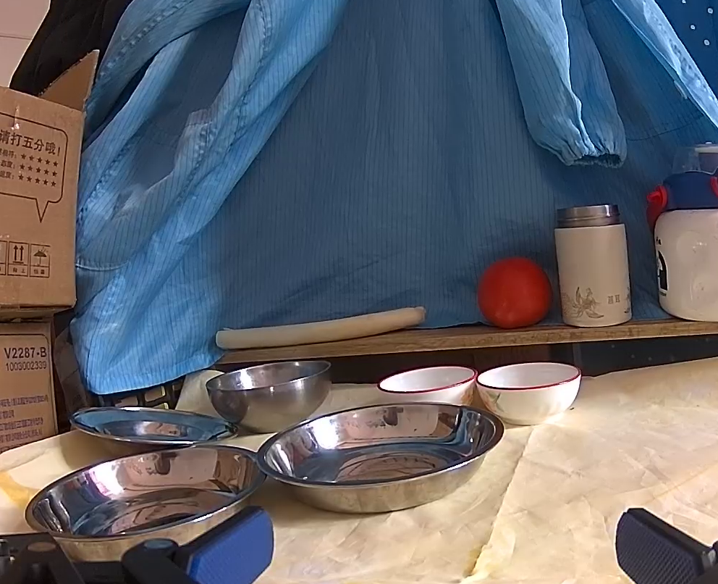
Q: Measure the straight-line distance from the white bottle at pixel (714, 249) to the steel bowl at pixel (270, 392).
A) 39.8 cm
B) 81.5 cm
A: A)
Q: Taking depth into account, what's the distance between the tomato at pixel (514, 293) and the rolling pin at pixel (323, 327)?
A) 33.4 cm
B) 7.0 cm
C) 11.8 cm
D) 19.8 cm
A: D)
Q: what depth is the back shelf at pixel (692, 327) at
A) 40.0 cm
B) 70.8 cm
C) 22.6 cm
D) 12.8 cm
A: A)
Q: What is the distance between the camera and the white bottle at pixel (714, 249)?
A) 10.4 cm
B) 19.6 cm
C) 37.0 cm
D) 69.9 cm
A: C)
